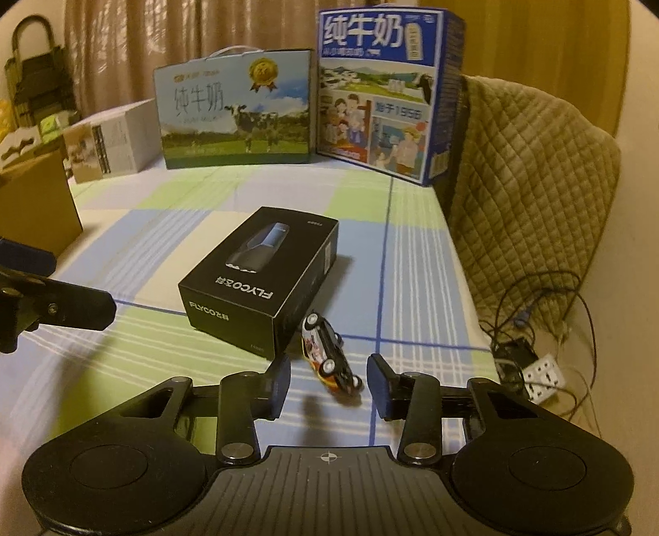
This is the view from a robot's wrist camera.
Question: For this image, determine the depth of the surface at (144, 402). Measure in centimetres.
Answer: Somewhere near 6.8 cm.

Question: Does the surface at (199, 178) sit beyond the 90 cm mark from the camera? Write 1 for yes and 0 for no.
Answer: 0

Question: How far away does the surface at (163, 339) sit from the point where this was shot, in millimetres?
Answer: Approximately 218 mm.

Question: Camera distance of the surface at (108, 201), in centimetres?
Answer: Estimated at 42.4 cm.

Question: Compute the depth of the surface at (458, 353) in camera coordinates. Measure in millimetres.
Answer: It's roughly 216 mm from the lens.

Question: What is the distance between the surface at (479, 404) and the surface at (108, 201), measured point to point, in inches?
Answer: Looks like 22.4 in.

